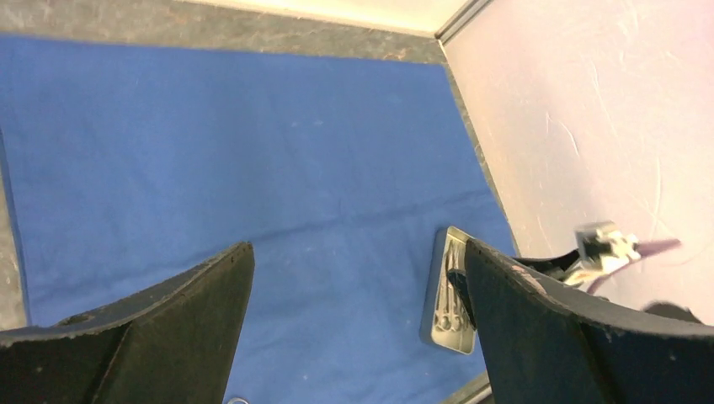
The point at [2, 198] is farther from the camera than the point at [494, 274] by 25.0 centimetres.
The point at [520, 101] has a depth from the camera of 75.0 centimetres.
The vector from the point at [388, 287] to the point at [520, 101] has a length of 48.5 centimetres.
Relative to the camera, the point at [599, 323] sits at a depth of 6.7 centimetres.
